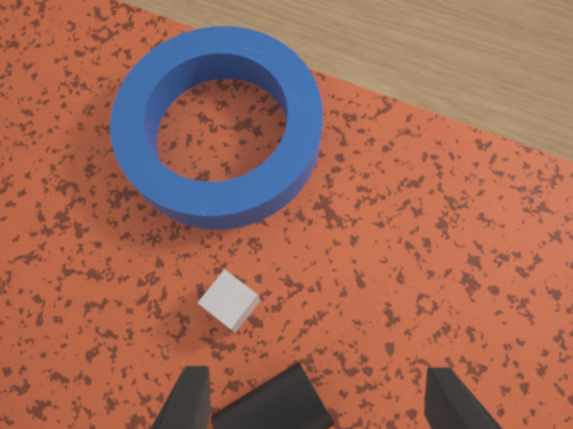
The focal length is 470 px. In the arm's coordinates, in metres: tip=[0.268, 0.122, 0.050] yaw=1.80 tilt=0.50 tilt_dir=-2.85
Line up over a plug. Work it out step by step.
Plug: at (275, 411)
Going straight down, the gripper lands at: (310, 383)
Offset right in the picture ≈ -0.016 m
Offset up in the picture ≈ -0.010 m
Picture right, in the arm's axes = (cos(yaw), sin(yaw)) = (cos(1.80), sin(1.80)) = (-0.227, 0.974)
Picture up, in the arm's axes = (-sin(yaw), cos(yaw)) = (-0.974, -0.227)
Move = offset right * picture right + offset up * picture up = -0.016 * (-0.227, 0.974) + (-0.010) * (-0.974, -0.227) = (0.013, -0.013) m
Target = tip + move = (0.268, 0.122) + (0.013, -0.013) = (0.281, 0.109) m
Distance to move = sqrt(0.013^2 + (-0.013)^2) = 0.018 m
Lined up to begin with (within 0.02 m)? 0.018 < 0.02, so yes
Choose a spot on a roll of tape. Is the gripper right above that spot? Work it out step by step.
Roll of tape: at (195, 69)
Going straight down, the gripper lands at: (310, 383)
Offset right in the picture ≈ -0.061 m
Offset up in the picture ≈ 0.169 m
Picture right, in the arm's axes = (cos(yaw), sin(yaw)) = (cos(1.80), sin(1.80)) = (-0.227, 0.974)
Picture up, in the arm's axes = (-sin(yaw), cos(yaw)) = (-0.974, -0.227)
Move = offset right * picture right + offset up * picture up = -0.061 * (-0.227, 0.974) + 0.169 * (-0.974, -0.227) = (-0.151, -0.098) m
Target = tip + move = (0.268, 0.122) + (-0.151, -0.098) = (0.117, 0.024) m
Distance to move = sqrt((-0.151)^2 + (-0.098)^2) = 0.180 m
Lined up (within 0.02 m)? 0.180 >= 0.02, so no
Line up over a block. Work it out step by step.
Block: at (230, 301)
Going straight down, the gripper lands at: (310, 383)
Offset right in the picture ≈ -0.037 m
Offset up in the picture ≈ 0.036 m
Picture right, in the arm's axes = (cos(yaw), sin(yaw)) = (cos(1.80), sin(1.80)) = (-0.227, 0.974)
Picture up, in the arm's axes = (-sin(yaw), cos(yaw)) = (-0.974, -0.227)
Move = offset right * picture right + offset up * picture up = -0.037 * (-0.227, 0.974) + 0.036 * (-0.974, -0.227) = (-0.027, -0.044) m
Target = tip + move = (0.268, 0.122) + (-0.027, -0.044) = (0.241, 0.078) m
Distance to move = sqrt((-0.027)^2 + (-0.044)^2) = 0.052 m
Lined up to begin with (within 0.02 m)? 0.052 >= 0.02, so no
